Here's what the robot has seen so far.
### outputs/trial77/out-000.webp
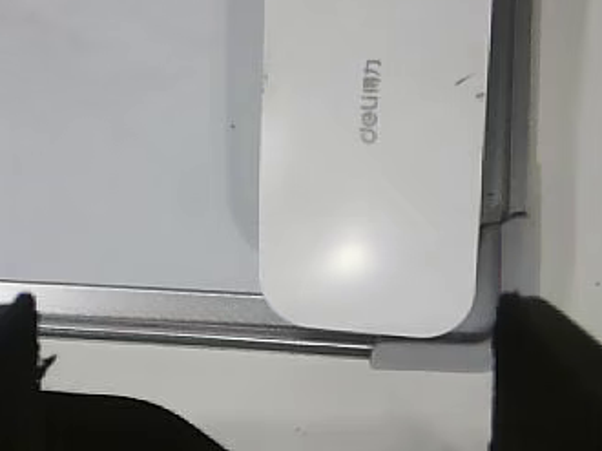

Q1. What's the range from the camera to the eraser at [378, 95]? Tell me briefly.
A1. About 249 mm from the camera.

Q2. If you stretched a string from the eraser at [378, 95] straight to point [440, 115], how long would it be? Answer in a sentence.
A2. It's about 18 mm.

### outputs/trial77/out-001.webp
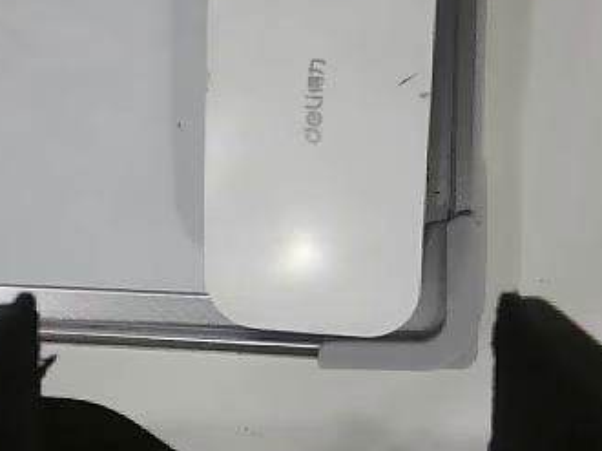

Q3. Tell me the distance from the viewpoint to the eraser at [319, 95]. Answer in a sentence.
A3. Its depth is about 247 mm.

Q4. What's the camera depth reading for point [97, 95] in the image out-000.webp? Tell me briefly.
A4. About 299 mm from the camera.

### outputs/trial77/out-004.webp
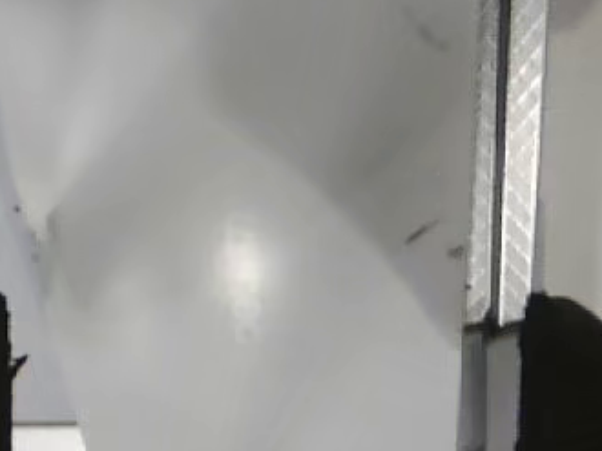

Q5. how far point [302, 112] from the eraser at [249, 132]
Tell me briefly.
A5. Estimated: 8 mm.

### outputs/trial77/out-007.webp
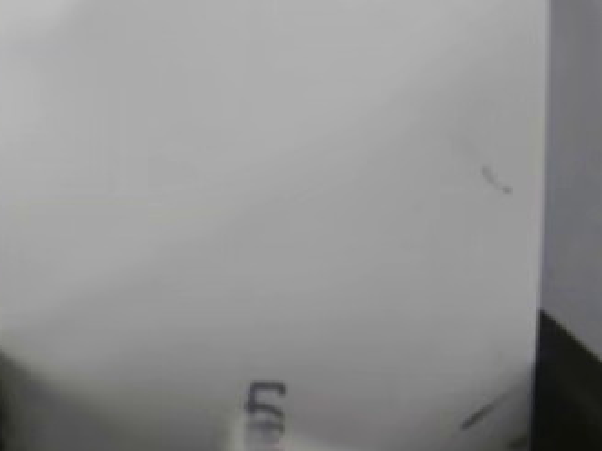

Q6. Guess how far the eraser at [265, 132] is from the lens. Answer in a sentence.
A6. It's roughly 94 mm from the lens.

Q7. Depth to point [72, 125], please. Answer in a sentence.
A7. That's 94 mm.

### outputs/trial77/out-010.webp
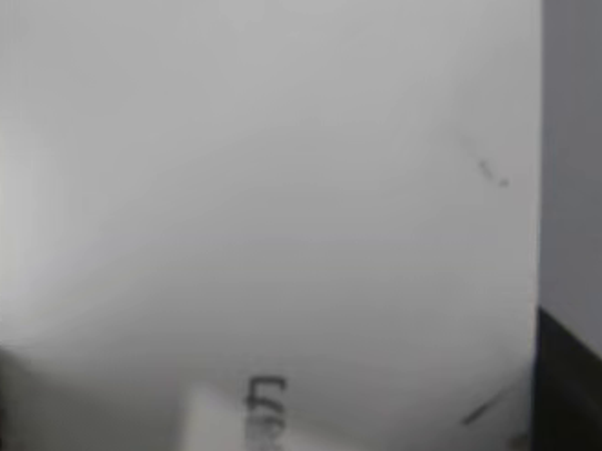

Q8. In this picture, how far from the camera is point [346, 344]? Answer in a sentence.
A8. I'd say 100 mm.

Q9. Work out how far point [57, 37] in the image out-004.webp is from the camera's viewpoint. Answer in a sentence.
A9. I'd estimate 119 mm.

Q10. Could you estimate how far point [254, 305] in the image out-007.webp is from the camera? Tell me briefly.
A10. Around 97 mm.

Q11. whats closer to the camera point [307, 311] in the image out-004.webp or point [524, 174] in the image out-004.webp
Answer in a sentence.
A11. Point [307, 311] in the image out-004.webp is nearer.

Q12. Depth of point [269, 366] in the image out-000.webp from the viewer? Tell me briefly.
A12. Close to 309 mm.

